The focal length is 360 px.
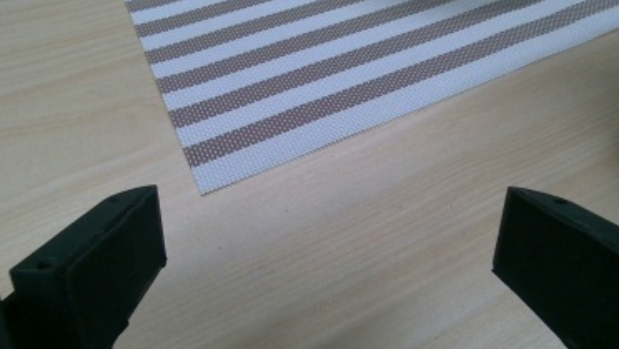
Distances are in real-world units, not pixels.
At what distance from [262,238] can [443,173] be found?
85 millimetres

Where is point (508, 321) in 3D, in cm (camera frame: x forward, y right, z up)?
(13.4, 7.3, -5.5)

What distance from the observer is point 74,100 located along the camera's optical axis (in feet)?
0.572

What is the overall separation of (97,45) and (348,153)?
0.489 feet

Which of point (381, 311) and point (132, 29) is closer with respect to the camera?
point (381, 311)

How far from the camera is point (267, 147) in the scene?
0.166m

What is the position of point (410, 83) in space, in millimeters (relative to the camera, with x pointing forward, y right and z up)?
(189, 52, 47)

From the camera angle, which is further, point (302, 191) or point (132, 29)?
point (132, 29)

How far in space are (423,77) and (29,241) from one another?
7.71 inches

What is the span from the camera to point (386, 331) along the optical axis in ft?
0.428

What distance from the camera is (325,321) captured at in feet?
0.429

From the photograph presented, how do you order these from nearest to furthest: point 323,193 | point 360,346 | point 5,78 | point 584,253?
point 584,253, point 360,346, point 323,193, point 5,78

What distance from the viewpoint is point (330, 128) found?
0.564ft

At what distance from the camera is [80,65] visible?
186 millimetres

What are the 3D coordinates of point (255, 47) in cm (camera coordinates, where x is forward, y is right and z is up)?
(19.7, -2.9, 6.9)

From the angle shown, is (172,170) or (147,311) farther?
(172,170)

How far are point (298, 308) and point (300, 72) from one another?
0.117m

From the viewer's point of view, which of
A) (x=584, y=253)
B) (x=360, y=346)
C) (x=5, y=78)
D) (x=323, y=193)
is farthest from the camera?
(x=5, y=78)

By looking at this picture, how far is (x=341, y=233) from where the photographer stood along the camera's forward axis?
14.8 centimetres

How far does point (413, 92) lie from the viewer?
186 mm

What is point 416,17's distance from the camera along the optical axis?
21.4 cm

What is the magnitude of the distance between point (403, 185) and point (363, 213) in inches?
0.91

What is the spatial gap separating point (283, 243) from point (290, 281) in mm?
15
